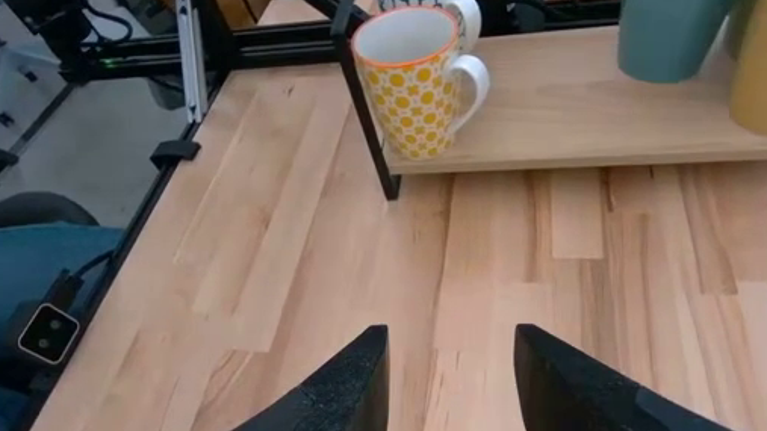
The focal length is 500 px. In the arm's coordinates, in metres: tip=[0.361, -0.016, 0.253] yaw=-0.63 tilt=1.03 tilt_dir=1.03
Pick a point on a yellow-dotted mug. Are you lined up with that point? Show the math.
Yellow-dotted mug: at (412, 83)
Where the gripper would land, going straight down: below the picture
Gap right in the picture: about -0.027 m
Gap up in the picture: about 0.281 m
Picture right, in the arm's axes = (cos(yaw), sin(yaw)) = (cos(-0.63), sin(-0.63)) = (0.808, -0.589)
Picture up, in the arm's axes = (-sin(yaw), cos(yaw)) = (0.589, 0.808)
Move = gap right * picture right + gap up * picture up = -0.027 * (0.808, -0.589) + 0.281 * (0.589, 0.808) = (0.144, 0.243) m
Goal = tip + move = (0.361, -0.016) + (0.144, 0.243) = (0.505, 0.227) m
Distance to move = sqrt(0.144^2 + 0.243^2) = 0.282 m
Lined up (within 0.02 m)? 0.282 >= 0.02, so no
